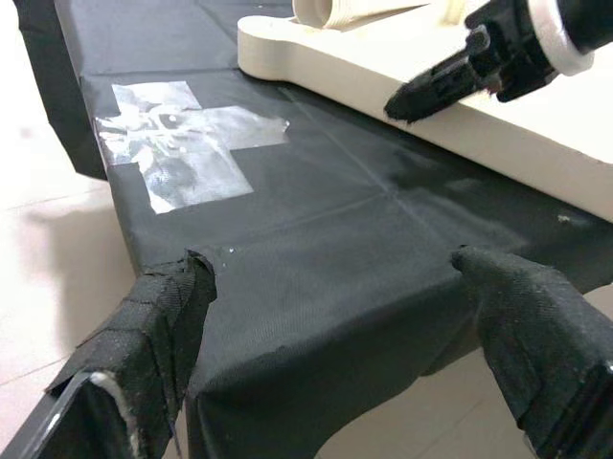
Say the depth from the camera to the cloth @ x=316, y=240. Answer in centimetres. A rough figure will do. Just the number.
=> 20
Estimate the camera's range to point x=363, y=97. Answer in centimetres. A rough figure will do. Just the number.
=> 30
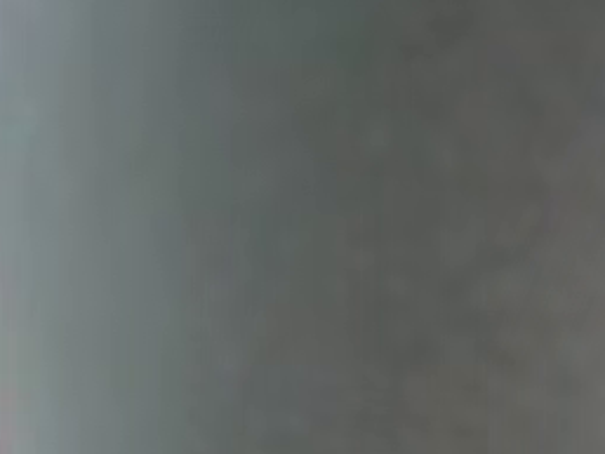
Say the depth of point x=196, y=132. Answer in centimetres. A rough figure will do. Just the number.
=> 5
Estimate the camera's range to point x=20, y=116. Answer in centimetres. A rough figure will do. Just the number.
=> 5
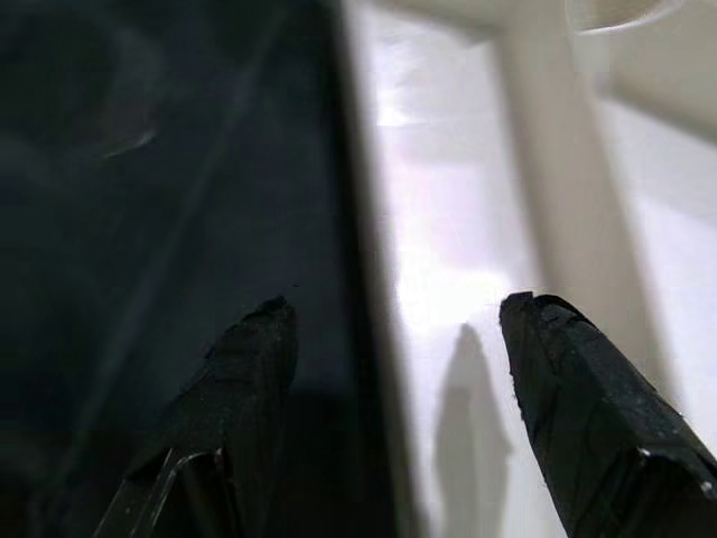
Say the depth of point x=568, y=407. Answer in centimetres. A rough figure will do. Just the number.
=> 7
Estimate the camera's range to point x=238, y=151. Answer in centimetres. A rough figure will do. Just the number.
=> 17
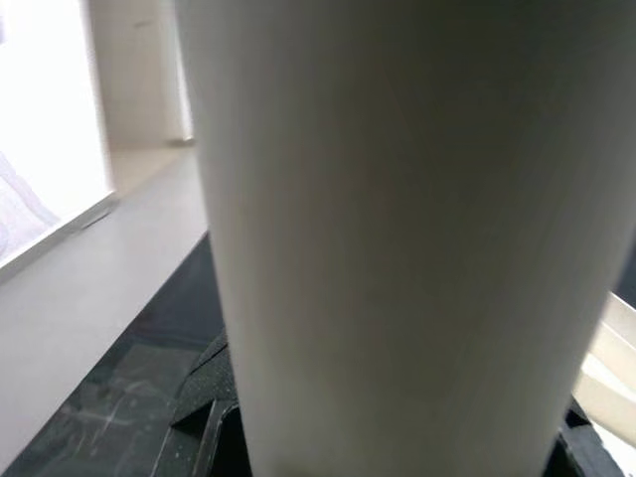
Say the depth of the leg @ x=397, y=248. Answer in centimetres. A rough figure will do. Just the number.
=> 5
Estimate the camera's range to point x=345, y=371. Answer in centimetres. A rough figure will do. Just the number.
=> 6
